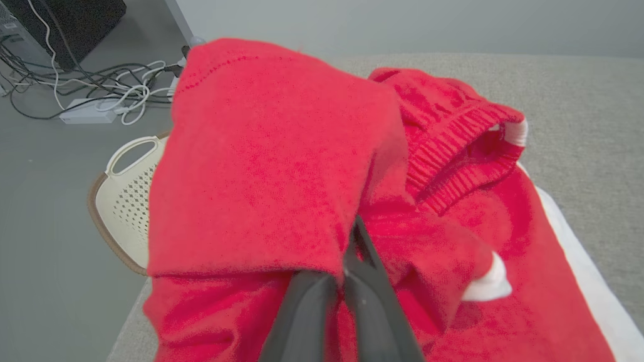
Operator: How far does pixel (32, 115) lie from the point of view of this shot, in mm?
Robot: 1173 mm.
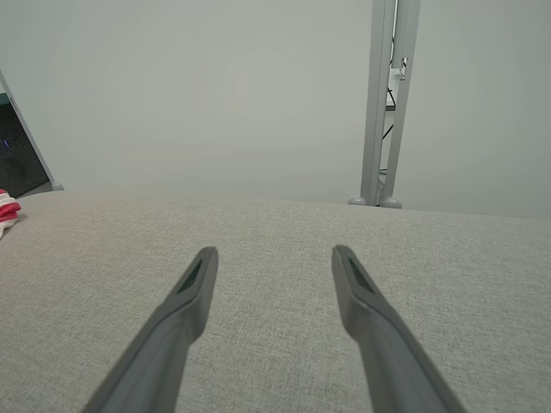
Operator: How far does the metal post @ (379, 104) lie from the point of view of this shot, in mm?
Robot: 544 mm.
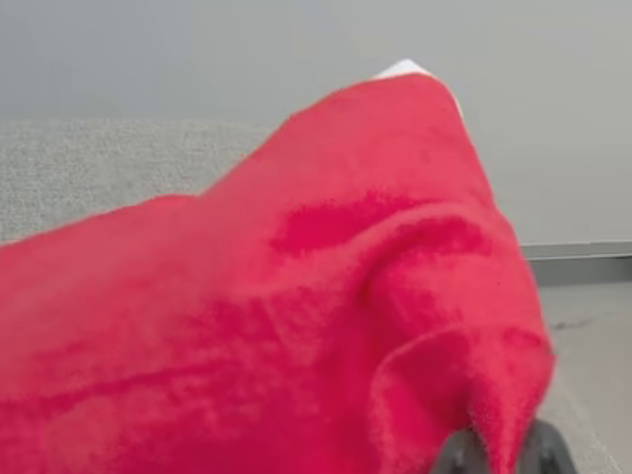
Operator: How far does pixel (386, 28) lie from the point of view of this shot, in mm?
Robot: 627 mm.
